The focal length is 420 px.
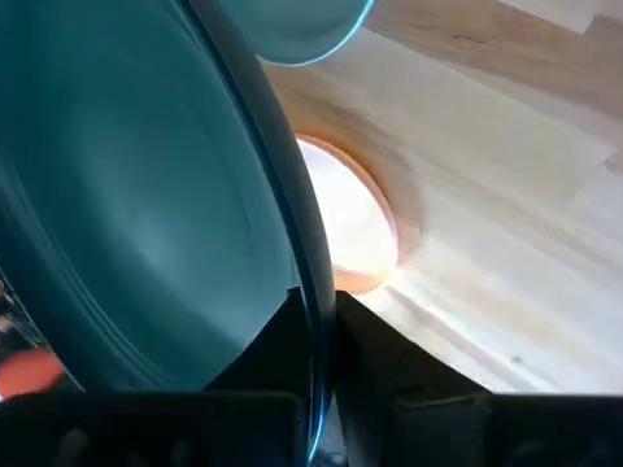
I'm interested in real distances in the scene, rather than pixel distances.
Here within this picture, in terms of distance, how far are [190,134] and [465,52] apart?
0.20 meters

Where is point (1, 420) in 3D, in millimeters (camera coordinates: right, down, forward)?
(-26, 16, 34)

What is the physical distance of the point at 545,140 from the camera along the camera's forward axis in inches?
10.26

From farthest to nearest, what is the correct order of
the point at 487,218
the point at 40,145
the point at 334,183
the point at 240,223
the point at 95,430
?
the point at 334,183 → the point at 487,218 → the point at 40,145 → the point at 240,223 → the point at 95,430

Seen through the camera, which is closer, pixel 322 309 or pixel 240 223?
pixel 322 309

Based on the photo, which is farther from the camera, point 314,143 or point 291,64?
point 314,143

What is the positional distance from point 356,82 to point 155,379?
0.815 ft

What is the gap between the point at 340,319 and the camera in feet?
0.29

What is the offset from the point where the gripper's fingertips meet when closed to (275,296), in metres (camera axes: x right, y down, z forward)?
(-0.015, 0.001, 0.028)

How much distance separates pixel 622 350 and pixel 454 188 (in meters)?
0.17

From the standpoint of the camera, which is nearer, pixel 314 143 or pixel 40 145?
pixel 40 145

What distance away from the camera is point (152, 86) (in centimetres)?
12.6

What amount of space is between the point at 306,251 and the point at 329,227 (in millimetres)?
360

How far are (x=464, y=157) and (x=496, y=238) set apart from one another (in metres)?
0.07

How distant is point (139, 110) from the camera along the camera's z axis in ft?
0.44

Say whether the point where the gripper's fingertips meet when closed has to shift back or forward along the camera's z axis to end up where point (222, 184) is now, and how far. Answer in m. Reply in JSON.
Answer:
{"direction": "forward", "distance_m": 0.021}

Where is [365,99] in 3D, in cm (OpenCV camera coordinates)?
(4.0, -10.2, 32.3)

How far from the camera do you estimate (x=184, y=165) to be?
0.449 ft

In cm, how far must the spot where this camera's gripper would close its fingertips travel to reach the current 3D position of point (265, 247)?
3.3

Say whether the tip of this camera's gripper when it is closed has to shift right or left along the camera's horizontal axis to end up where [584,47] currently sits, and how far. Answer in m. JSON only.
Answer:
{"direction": "right", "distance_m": 0.136}

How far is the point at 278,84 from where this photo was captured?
367 mm

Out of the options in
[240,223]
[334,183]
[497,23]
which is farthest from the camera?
[334,183]

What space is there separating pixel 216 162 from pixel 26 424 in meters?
0.10

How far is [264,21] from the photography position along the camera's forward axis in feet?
1.08

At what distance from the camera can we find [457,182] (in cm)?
31.5

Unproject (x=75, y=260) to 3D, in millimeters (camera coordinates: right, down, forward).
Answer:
(-107, 12, 185)

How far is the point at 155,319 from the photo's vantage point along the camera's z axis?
174 millimetres
